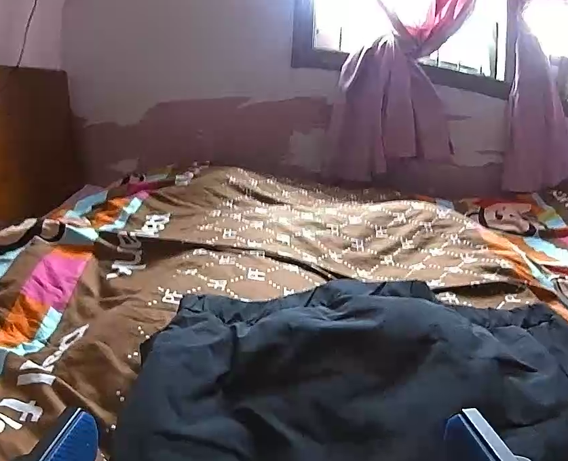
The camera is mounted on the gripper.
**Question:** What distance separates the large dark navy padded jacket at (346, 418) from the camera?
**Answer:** That's 0.27 meters.

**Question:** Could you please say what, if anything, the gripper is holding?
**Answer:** The gripper doesn't appear to be holding anything; its two fingers are wide apart.

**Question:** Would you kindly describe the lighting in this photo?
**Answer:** Dim indoors, with bright, overexposed daylight outside

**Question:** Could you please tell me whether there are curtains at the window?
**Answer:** Yes, there are pinkish-purple curtains at the window.

